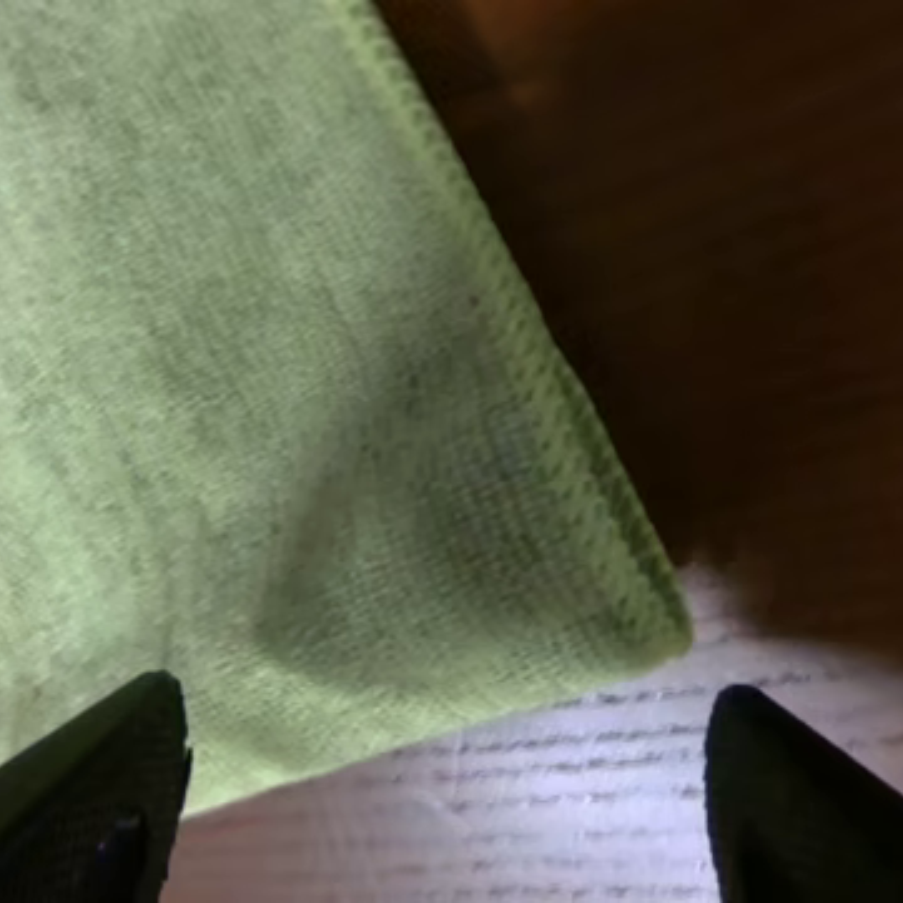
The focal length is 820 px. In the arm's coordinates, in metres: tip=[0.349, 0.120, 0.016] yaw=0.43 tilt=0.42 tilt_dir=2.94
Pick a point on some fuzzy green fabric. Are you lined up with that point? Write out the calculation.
Fuzzy green fabric: pixel (119, 410)
Where the gripper would land: (467, 709)
Gap right in the image ≈ -0.062 m
Gap up in the image ≈ 0.034 m
Image right, in the arm's axes = (cos(yaw), sin(yaw)) = (cos(0.43), sin(0.43)) = (0.909, 0.417)
Image up, in the arm's axes = (-sin(yaw), cos(yaw)) = (-0.417, 0.909)
Move = gap right · image right + gap up · image up = -0.062 · (0.909, 0.417) + 0.034 · (-0.417, 0.909) = (-0.071, 0.005) m
Goal = tip + move = (0.349, 0.120) + (-0.071, 0.005) = (0.278, 0.125) m
Length of the move = √((-0.071)² + 0.005²) = 0.071 m
Lined up (within 0.02 m)? 0.071 ≥ 0.02, so no
